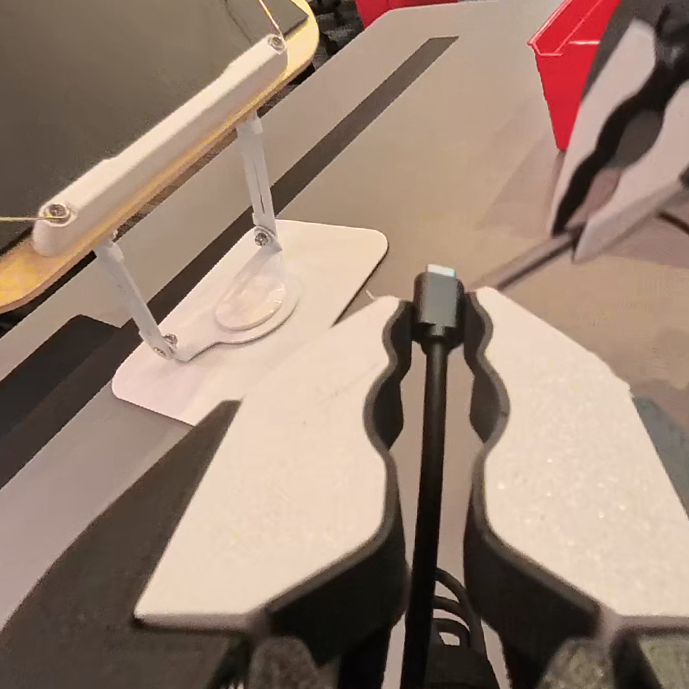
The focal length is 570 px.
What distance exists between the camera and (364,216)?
1.808ft

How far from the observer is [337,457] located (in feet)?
0.275

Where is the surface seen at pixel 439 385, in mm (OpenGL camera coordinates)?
(21, -9, -122)

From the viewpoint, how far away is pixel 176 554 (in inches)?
2.89

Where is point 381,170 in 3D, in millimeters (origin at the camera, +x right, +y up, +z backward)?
(43, 181, -598)

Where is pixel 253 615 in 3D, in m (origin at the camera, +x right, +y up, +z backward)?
(-0.009, -0.030, -0.065)

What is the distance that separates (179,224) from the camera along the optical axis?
667 millimetres

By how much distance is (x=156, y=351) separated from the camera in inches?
18.87

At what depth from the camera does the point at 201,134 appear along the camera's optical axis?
14.73 inches

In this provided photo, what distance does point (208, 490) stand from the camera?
81mm

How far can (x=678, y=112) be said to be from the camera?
220 millimetres

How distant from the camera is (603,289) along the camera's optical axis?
0.384 metres
